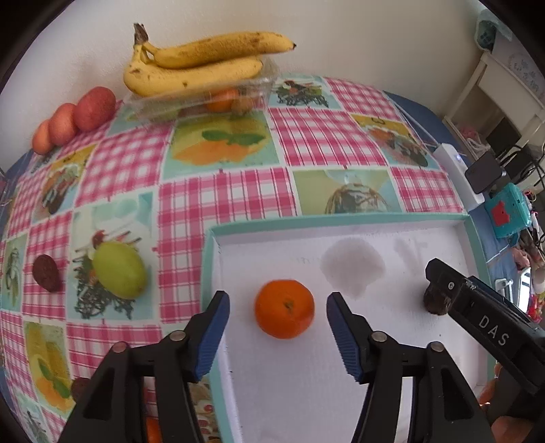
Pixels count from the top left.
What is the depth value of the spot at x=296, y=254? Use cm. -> About 15.8 centimetres.
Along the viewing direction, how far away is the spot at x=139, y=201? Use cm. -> About 16.0 centimetres.
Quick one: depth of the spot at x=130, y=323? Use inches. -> The depth is 4.9 inches.
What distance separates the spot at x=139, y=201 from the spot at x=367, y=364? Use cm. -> About 20.4 centimetres.
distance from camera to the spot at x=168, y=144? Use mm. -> The camera is 188 millimetres from the spot at x=168, y=144.
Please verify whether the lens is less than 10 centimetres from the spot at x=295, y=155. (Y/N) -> N
